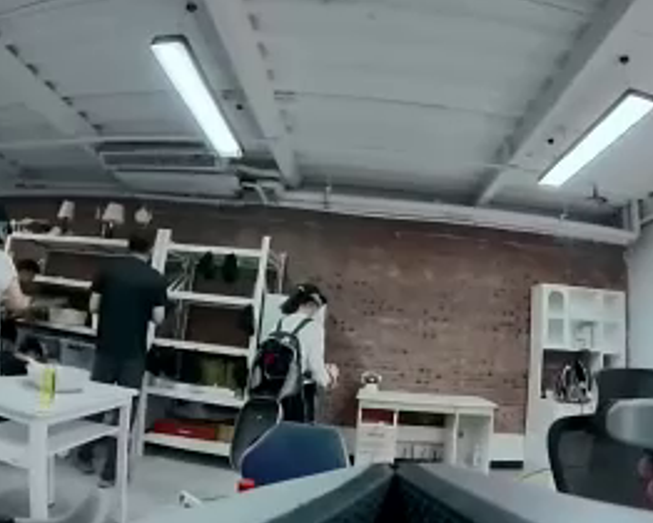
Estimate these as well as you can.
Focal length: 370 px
Estimate depth: pixel (71, 320). Give it in m. Digits only.
3.4
what depth is pixel (489, 242) at
Give it in m. Digits only.
3.8
Which sits in front relative to the camera, pixel (574, 21) or pixel (589, 153)?
pixel (574, 21)
How far away from the viewer does pixel (574, 262) sit, in m? Digits only.
3.6
Estimate depth: pixel (422, 41). Give it in m. Digits only.
2.0
From pixel (574, 262), how far is pixel (574, 21), in m? Digits only.
2.9
